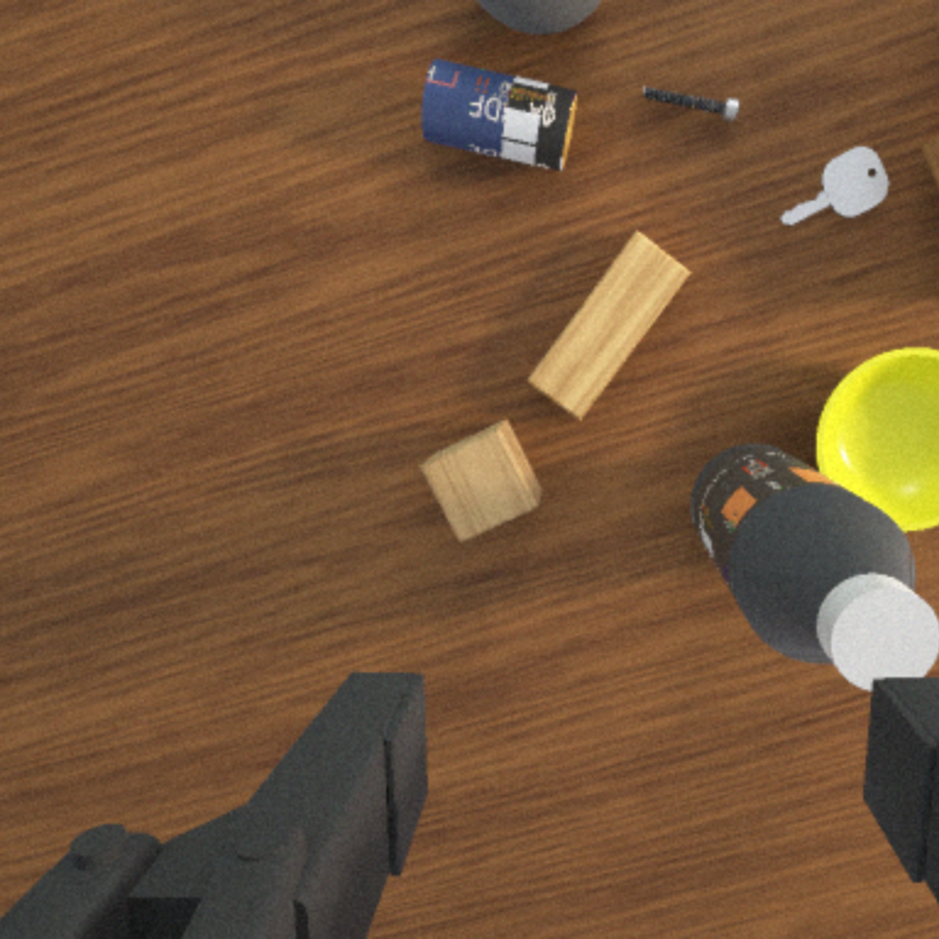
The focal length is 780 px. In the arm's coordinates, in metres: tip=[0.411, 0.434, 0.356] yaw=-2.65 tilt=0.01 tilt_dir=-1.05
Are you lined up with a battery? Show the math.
Battery: pixel (497, 113)
Where the gripper would land: (602, 455)
Gap right in the image ≈ -0.046 m
Gap up in the image ≈ 0.148 m
Image right, in the arm's axes = (cos(yaw), sin(yaw)) = (cos(-2.65), sin(-2.65)) = (-0.882, -0.472)
Image up, in the arm's axes = (-sin(yaw), cos(yaw)) = (0.472, -0.882)
Move = gap right × image right + gap up × image up = -0.046 × (-0.882, -0.472) + 0.148 × (0.472, -0.882) = (0.110, -0.109) m
New position = tip + move = (0.411, 0.434) + (0.110, -0.109) = (0.521, 0.325) m
Length of the move = √(0.110² + (-0.109)²) = 0.155 m
Lined up (within 0.02 m)? 0.155 ≥ 0.02, so no
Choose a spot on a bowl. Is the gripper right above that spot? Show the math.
Bowl: pixel (913, 436)
Where the gripper would land: (602, 455)
Gap right in the image ≈ 0.149 m
Gap up in the image ≈ 0.011 m
Image right, in the arm's axes = (cos(yaw), sin(yaw)) = (cos(-2.65), sin(-2.65)) = (-0.882, -0.472)
Image up, in the arm's axes = (-sin(yaw), cos(yaw)) = (0.472, -0.882)
Move = gap right × image right + gap up × image up = 0.149 × (-0.882, -0.472) + 0.011 × (0.472, -0.882) = (-0.126, -0.080) m
New position = tip + move = (0.411, 0.434) + (-0.126, -0.080) = (0.285, 0.354) m
Length of the move = √((-0.126)² + (-0.080)²) = 0.149 m
Lined up (within 0.02 m)? 0.149 ≥ 0.02, so no
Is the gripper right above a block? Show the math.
Block: pixel (482, 480)
Where the gripper would land: (602, 455)
Gap right in the image ≈ -0.053 m
Gap up in the image ≈ -0.006 m
Image right, in the arm's axes = (cos(yaw), sin(yaw)) = (cos(-2.65), sin(-2.65)) = (-0.882, -0.472)
Image up, in the arm's axes = (-sin(yaw), cos(yaw)) = (0.472, -0.882)
Move = gap right × image right + gap up × image up = -0.053 × (-0.882, -0.472) + (-0.006) × (0.472, -0.882) = (0.044, 0.030) m
New position = tip + move = (0.411, 0.434) + (0.044, 0.030) = (0.455, 0.464) m
Length of the move = √(0.044² + 0.030²) = 0.053 m
Lined up (within 0.02 m)? 0.053 ≥ 0.02, so no
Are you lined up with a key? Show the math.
Key: pixel (847, 187)
Where the gripper would land: (602, 455)
Gap right in the image ≈ 0.110 m
Gap up in the image ≈ 0.125 m
Image right, in the arm's axes = (cos(yaw), sin(yaw)) = (cos(-2.65), sin(-2.65)) = (-0.882, -0.472)
Image up, in the arm's axes = (-sin(yaw), cos(yaw)) = (0.472, -0.882)
Move = gap right × image right + gap up × image up = 0.110 × (-0.882, -0.472) + 0.125 × (0.472, -0.882) = (-0.038, -0.162) m
New position = tip + move = (0.411, 0.434) + (-0.038, -0.162) = (0.373, 0.272) m
Length of the move = √((-0.038)² + (-0.162)²) = 0.166 m
Lined up (within 0.02 m)? 0.166 ≥ 0.02, so no
